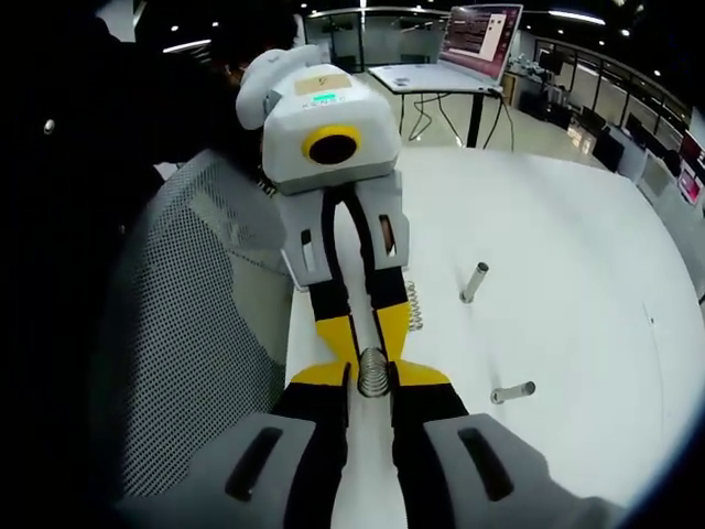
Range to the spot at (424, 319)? 22.6 centimetres from the camera.
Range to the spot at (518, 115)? 253.1 centimetres from the camera.
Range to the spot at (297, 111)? 7.3 centimetres from the camera.
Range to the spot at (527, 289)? 22.8 centimetres from the camera.
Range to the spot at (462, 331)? 21.2 centimetres from the camera.
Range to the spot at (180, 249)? 16.7 centimetres from the camera.
